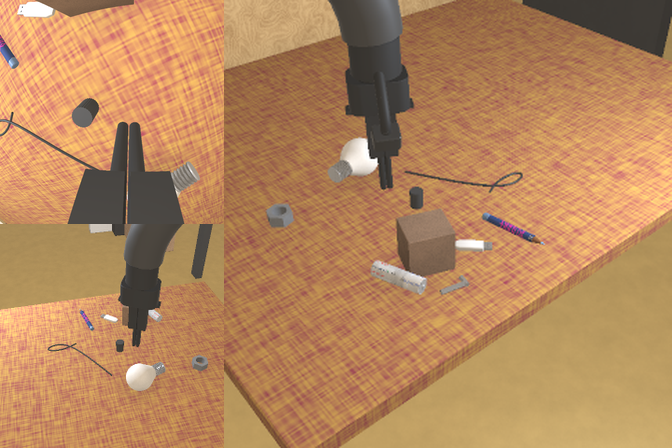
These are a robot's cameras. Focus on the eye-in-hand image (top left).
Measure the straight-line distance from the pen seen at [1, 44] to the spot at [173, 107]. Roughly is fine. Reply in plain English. A straight line from the pen seen at [1, 44] to the spot at [173, 107] would be 0.21 m long.
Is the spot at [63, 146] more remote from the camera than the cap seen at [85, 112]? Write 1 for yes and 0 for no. 1
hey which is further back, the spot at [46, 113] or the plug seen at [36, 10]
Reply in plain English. Between the spot at [46, 113] and the plug seen at [36, 10], the more distant from the lens is the spot at [46, 113].
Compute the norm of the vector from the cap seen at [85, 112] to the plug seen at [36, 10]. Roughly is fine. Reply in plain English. A string stretched from the cap seen at [85, 112] to the plug seen at [36, 10] would measure 0.12 m.
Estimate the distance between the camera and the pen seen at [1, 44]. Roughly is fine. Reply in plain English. From where the picture was taken, the pen seen at [1, 44] is about 0.13 m away.
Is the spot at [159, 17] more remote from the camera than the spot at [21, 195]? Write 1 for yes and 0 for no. 0
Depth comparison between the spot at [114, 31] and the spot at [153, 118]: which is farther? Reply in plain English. Of the spot at [114, 31] and the spot at [153, 118], the one with the larger depth is the spot at [153, 118].
